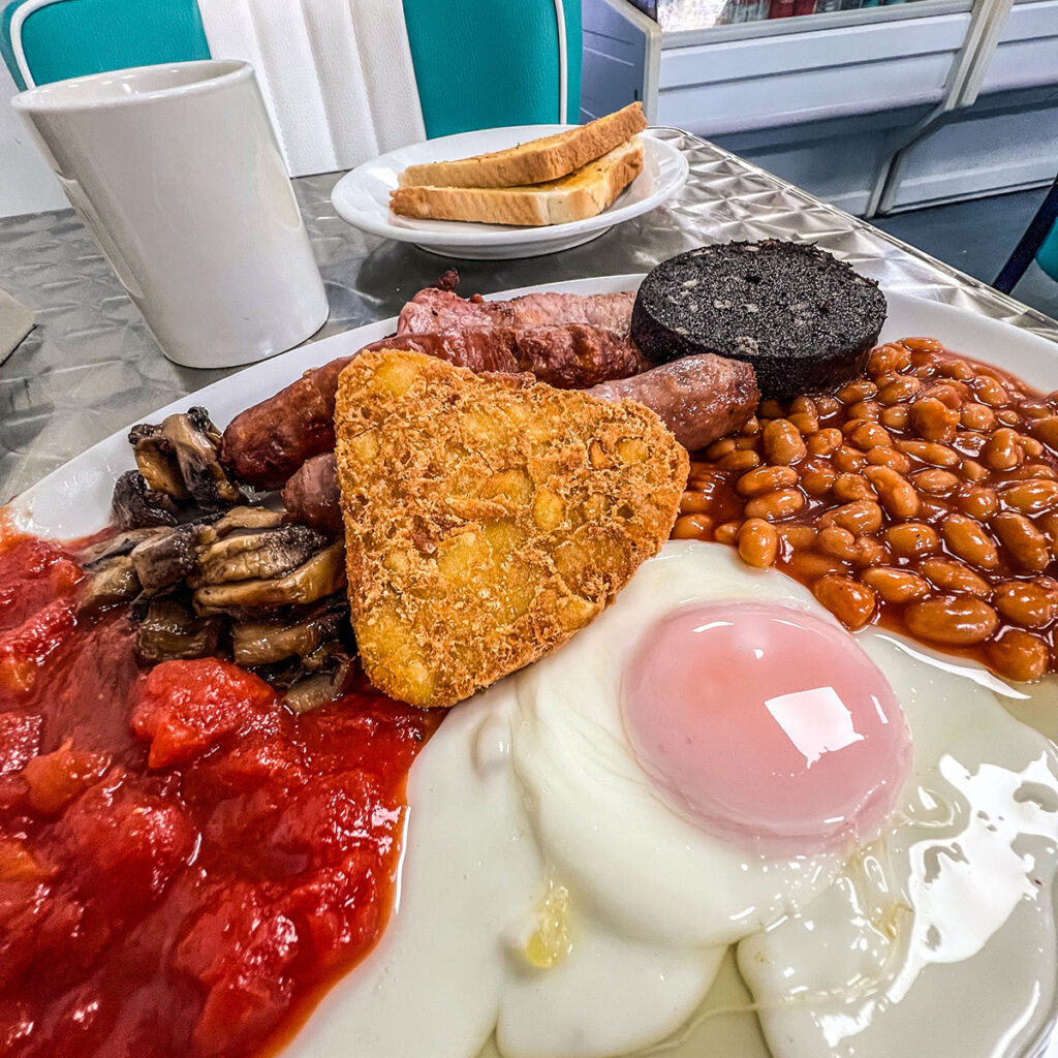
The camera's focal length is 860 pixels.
Q: Of the browned sausage at 663,392 and the buttered toast at 529,198, which is a longer way from the camera? Answer in JSON.
A: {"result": "buttered toast"}
Q: Which is bigger, really: the browned sausage at 663,392 or the white ceramic mug at 186,205? Answer in JSON.
A: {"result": "browned sausage"}
Q: What would a ruler say the black pudding slice at 763,313 is, lengthwise (millimetres)? A rough figure will do. Answer in JSON.
A: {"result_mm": 77}
Q: distance from camera to the white ceramic mug at 186,205 (millimetres)? A rough figure will do. Answer in JSON.
A: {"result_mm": 262}
